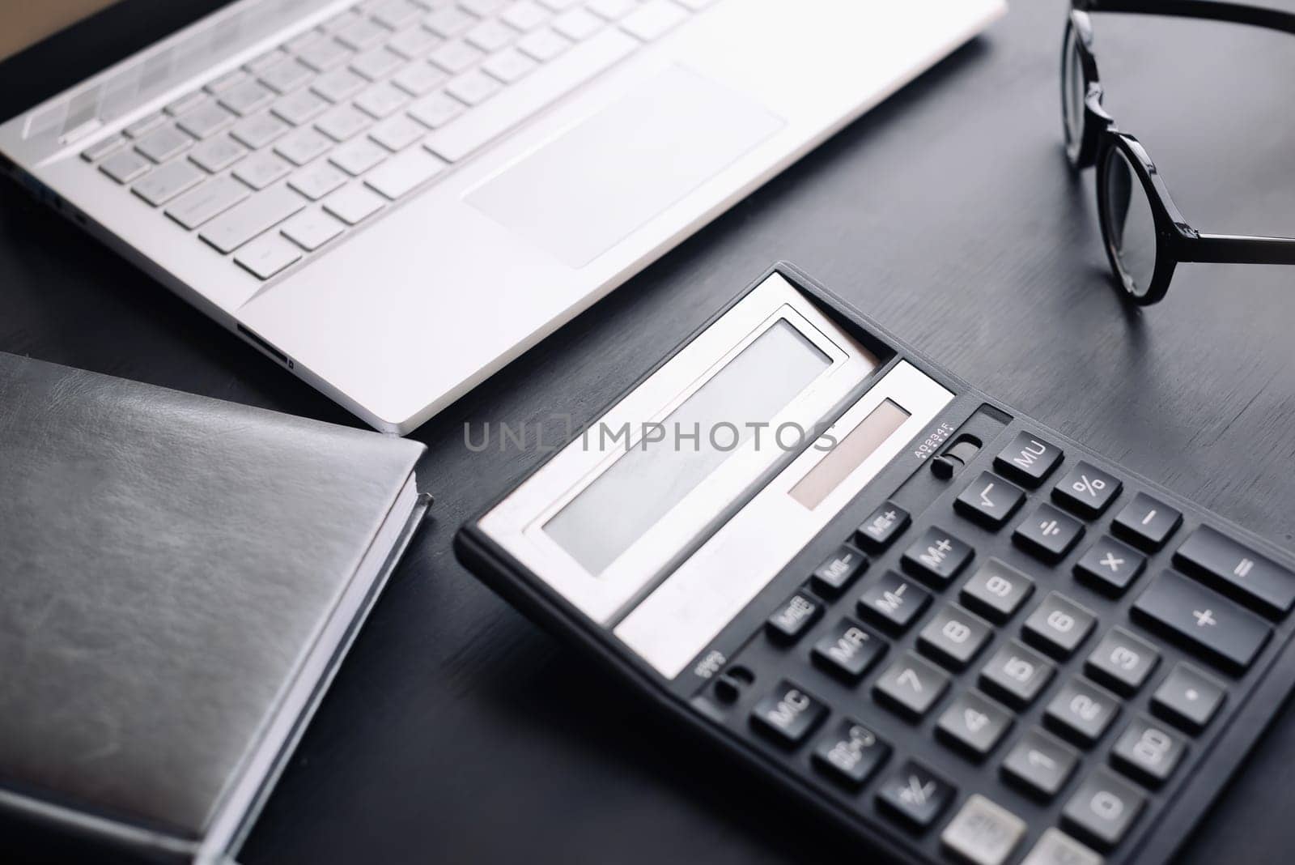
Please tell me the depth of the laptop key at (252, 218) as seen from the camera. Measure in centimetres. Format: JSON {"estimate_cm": 64.0}
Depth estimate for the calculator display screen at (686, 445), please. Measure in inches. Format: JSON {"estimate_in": 22.2}
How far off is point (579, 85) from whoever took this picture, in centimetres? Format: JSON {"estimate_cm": 69.5}
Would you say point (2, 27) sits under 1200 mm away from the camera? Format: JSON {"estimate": true}
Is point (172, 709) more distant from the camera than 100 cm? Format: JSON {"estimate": false}
